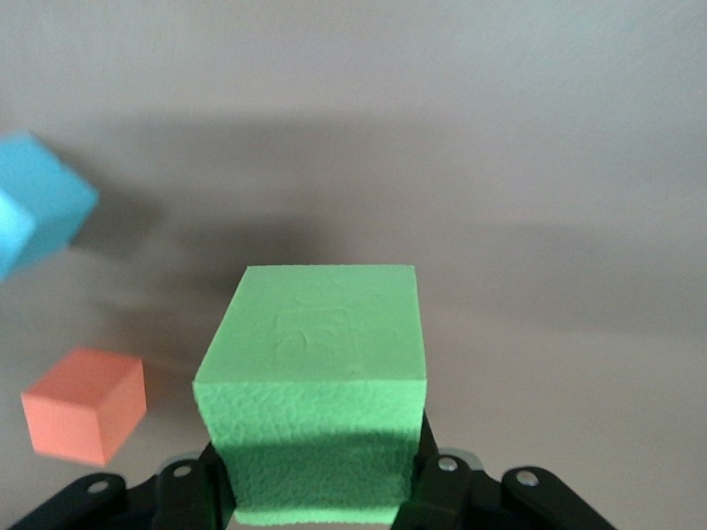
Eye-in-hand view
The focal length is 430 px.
How much further from the lens than point x=651, y=255 is point x=668, y=506 in centimetres?

8.4

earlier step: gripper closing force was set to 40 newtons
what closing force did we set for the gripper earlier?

the gripper closing force was set to 40 newtons.

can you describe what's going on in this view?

a black gripper at the bottom of the view has a green foam-like block between its fingers. a smaller orange-red block and a blue block sit off to the left, with the blue one cut off by the edge. the surface is plain grey with soft shadows across it.

When you look at this picture and think about how far things are from the camera, which would you say is nearer, the matte light blue cube seen at x=35, y=213 or point x=252, y=288?

point x=252, y=288

For this image, determine the depth of point x=482, y=204. (Unit: centimetres)

27.6

Determine whether point x=328, y=443 is positioned farther from the camera than point x=274, y=109.

No.

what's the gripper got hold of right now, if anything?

a green block

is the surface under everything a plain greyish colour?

yes, it's plain grey

